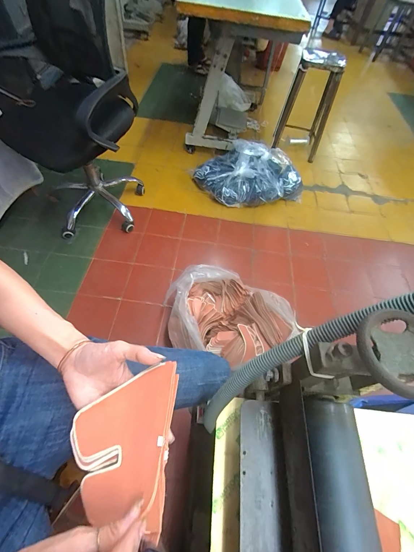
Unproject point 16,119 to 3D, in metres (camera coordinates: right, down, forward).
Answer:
(-0.788, -0.650, 1.040)

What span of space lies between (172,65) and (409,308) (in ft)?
8.205

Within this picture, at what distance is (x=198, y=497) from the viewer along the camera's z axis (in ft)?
2.325

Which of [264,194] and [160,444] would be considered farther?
[264,194]

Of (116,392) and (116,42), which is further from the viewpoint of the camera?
(116,42)

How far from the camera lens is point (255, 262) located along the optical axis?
4.166ft

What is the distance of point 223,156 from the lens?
1.514m

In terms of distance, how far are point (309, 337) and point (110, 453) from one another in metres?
0.264

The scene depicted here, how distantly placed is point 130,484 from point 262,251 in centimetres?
113.1

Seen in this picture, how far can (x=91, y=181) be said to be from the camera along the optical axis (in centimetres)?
125.6

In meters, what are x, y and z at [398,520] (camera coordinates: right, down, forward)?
(0.305, 0.389, 0.400)

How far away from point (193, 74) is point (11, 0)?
118.2 centimetres

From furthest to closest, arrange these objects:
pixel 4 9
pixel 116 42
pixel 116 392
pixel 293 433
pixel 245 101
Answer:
pixel 116 42 → pixel 245 101 → pixel 4 9 → pixel 293 433 → pixel 116 392

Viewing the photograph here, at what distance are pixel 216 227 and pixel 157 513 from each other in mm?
1245

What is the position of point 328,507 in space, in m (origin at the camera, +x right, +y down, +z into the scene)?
(0.137, 0.260, 0.282)

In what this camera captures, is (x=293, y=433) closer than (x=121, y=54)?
Yes

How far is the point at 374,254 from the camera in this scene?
1.278 m

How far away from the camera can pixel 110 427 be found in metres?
0.277

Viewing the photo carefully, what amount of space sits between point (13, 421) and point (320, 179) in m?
1.710

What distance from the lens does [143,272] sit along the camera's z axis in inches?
47.00

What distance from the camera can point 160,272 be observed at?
120.1 centimetres

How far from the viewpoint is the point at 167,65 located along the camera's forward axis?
6.672 feet

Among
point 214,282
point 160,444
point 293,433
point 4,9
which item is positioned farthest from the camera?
point 4,9
